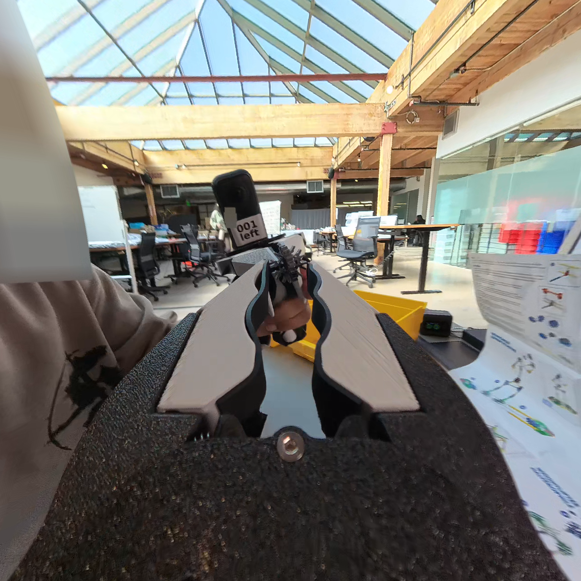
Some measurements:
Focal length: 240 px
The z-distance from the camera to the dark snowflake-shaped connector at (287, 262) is 14.5 centimeters.
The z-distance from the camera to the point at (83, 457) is 5.3 centimeters.
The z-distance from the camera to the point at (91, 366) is 32.6 centimeters.
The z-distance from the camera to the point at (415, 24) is 407.4 centimeters.
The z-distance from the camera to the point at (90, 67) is 472.1 centimeters.
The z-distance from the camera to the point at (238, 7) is 481.6 centimeters.
